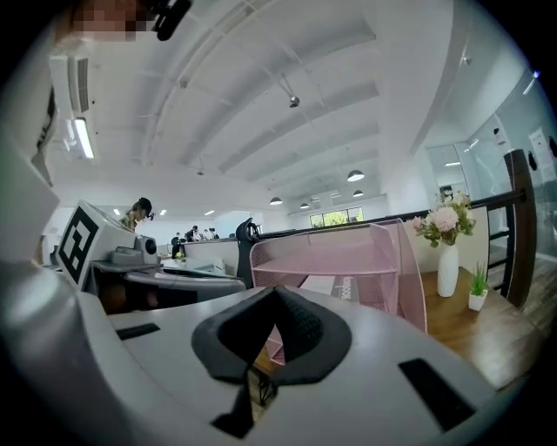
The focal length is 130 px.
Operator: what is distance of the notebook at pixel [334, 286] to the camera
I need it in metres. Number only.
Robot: 0.27
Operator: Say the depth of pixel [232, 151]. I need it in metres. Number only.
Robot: 3.73
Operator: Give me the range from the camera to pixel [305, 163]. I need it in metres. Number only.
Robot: 4.57
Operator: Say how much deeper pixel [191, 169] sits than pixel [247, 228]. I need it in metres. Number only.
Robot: 3.01
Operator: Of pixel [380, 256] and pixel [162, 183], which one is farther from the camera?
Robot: pixel [162, 183]
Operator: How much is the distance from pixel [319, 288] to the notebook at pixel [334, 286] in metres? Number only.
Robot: 0.04
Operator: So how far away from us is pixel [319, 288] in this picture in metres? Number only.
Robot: 0.27
